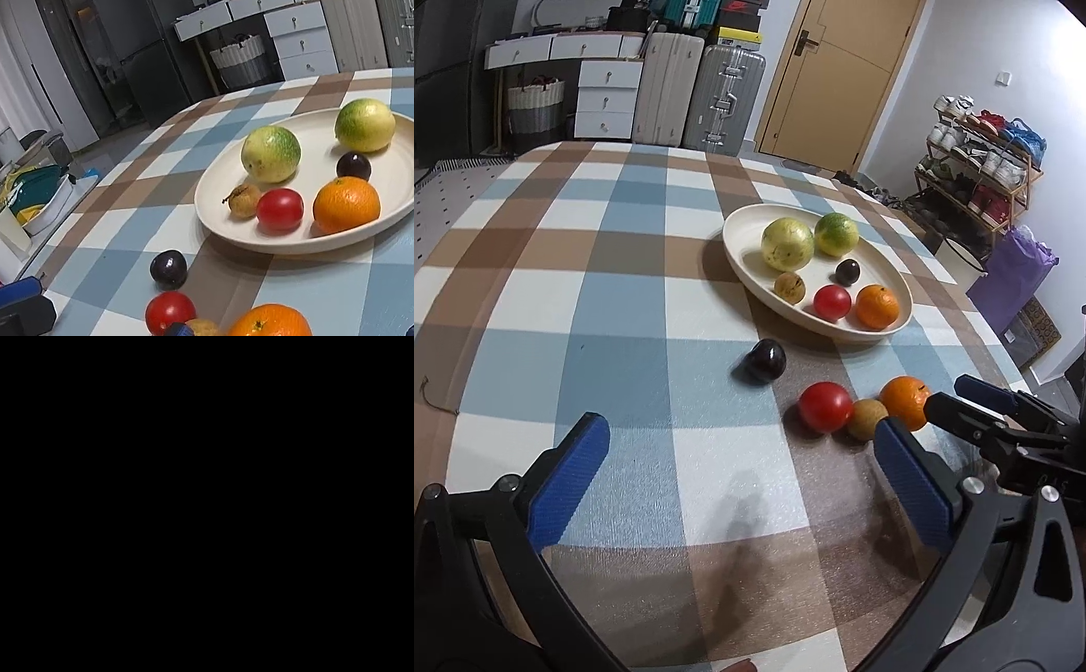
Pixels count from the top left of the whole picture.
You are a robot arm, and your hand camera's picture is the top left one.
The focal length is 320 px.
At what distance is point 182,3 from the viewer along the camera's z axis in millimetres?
2306

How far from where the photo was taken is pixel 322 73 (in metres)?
1.826

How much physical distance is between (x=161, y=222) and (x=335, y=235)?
193 millimetres

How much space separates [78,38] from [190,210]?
300.4 centimetres

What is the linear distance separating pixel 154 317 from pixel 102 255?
0.167 meters

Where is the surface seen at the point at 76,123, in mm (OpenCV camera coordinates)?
(-1504, -568, 3380)

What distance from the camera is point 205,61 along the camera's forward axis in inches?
90.43

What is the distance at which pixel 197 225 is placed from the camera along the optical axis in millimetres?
275

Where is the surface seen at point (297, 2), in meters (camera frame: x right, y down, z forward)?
(0.446, -1.024, 1.670)

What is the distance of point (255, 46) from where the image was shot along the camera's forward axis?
1989mm

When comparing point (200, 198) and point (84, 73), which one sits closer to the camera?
point (200, 198)

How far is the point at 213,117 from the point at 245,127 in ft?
0.399

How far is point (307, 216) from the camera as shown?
217 millimetres

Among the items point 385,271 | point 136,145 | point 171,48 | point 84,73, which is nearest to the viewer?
point 385,271

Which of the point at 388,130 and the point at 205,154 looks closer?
the point at 388,130

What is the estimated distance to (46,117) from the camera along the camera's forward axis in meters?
3.523

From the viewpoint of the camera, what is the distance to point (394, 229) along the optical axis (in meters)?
0.173
